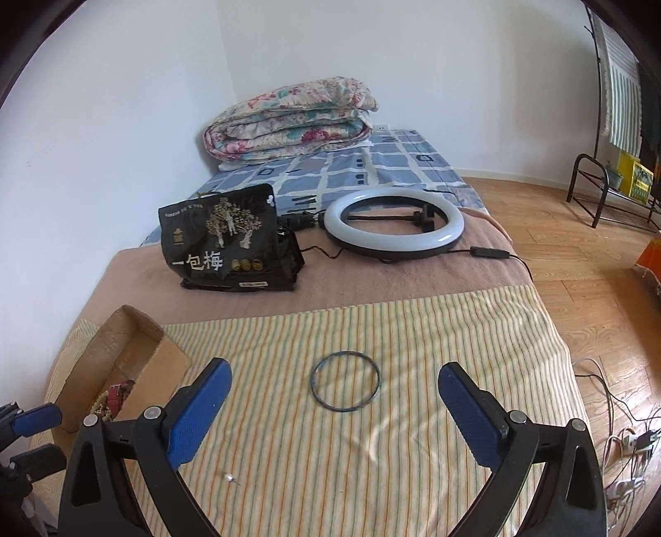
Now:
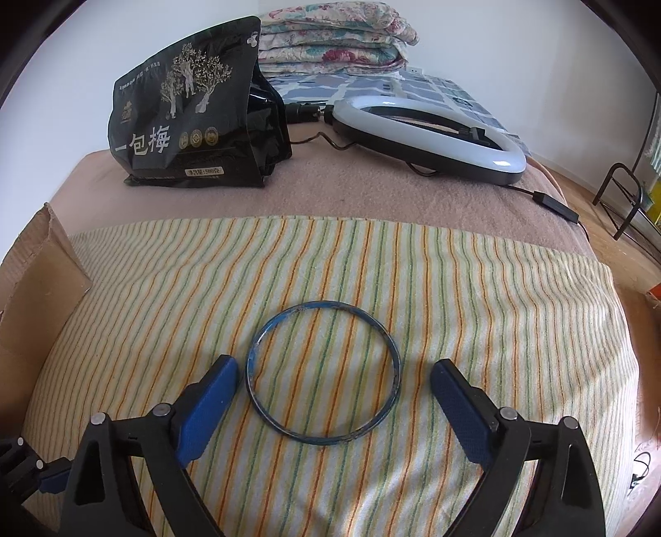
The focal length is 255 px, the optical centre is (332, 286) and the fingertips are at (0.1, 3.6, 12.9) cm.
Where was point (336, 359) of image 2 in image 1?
[351, 376]
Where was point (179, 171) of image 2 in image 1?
[233, 283]
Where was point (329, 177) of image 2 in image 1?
[331, 278]
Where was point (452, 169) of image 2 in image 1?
[405, 256]
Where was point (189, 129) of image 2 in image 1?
[238, 257]
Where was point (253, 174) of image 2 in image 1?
[285, 283]
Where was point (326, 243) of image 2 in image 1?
[338, 322]
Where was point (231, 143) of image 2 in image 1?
[270, 267]
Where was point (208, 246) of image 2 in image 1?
[274, 332]
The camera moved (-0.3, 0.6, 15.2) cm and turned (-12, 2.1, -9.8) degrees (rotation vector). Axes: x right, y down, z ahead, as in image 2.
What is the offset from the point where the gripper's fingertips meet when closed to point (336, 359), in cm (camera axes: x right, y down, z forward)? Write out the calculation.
Same point in image 1: (351, 376)
Lens distortion: too large to triangulate
Estimated depth ≈ 11.2 cm
Right of the camera = (x − centre x) × depth ÷ focal length = (336 − 332) × 11.2 ÷ 255 = 0.2 cm
Down from the camera = (y − centre y) × depth ÷ focal length = (359 − 286) × 11.2 ÷ 255 = 3.2 cm
From the fingertips = (right, down, depth) − fingertips = (0.2, 3.2, 11.2) − (0.1, 3.6, 12.9) = (0.1, -0.4, -1.7) cm
Between the fingers? yes
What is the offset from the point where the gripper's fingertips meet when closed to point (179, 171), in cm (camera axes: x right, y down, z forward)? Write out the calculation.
Same point in image 1: (233, 283)
Lens distortion: too large to triangulate
Estimated depth ≈ 19.6 cm
Right of the camera ≈ -14.8 cm
Down from the camera ≈ -11.2 cm
From the fingertips = (right, down, depth) − fingertips = (-14.8, -11.2, 19.6) − (0.1, 3.6, 12.9) = (-14.9, -14.8, 6.7) cm
Between the fingers? no
